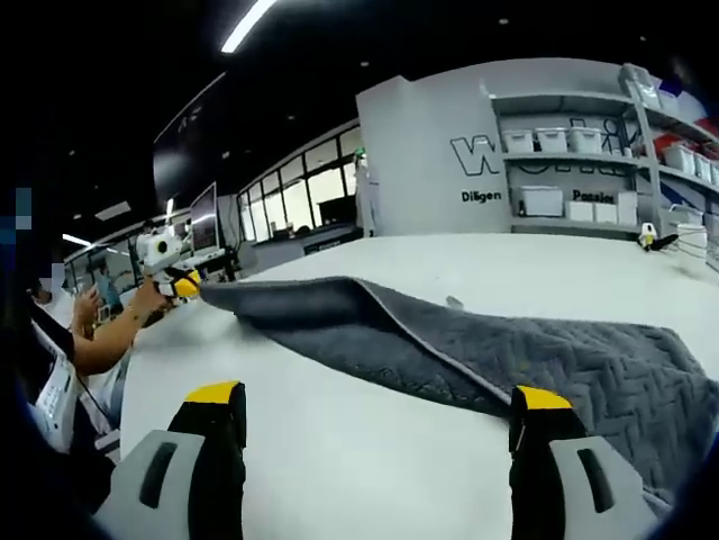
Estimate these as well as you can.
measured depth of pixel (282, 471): 12 cm
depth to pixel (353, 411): 18 cm
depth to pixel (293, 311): 34 cm
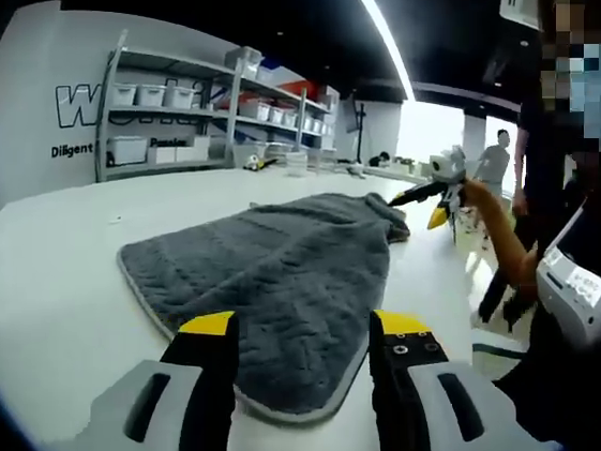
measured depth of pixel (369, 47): 291 cm
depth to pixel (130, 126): 186 cm
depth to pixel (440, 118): 461 cm
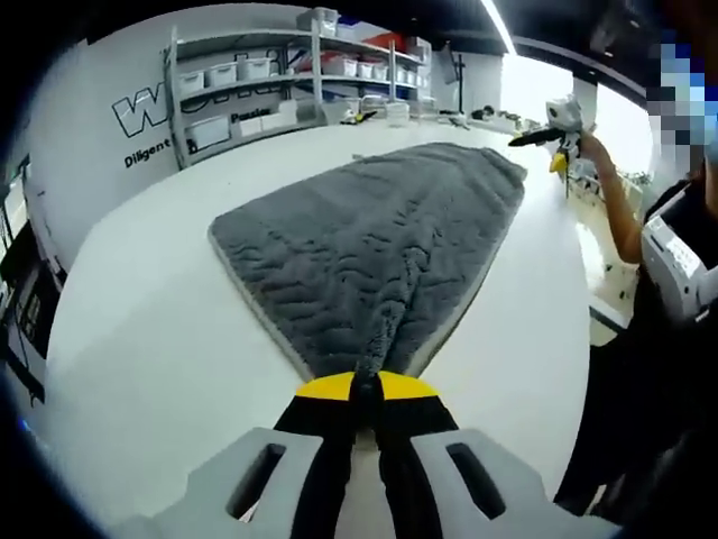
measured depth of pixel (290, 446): 6 cm
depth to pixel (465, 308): 16 cm
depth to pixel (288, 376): 12 cm
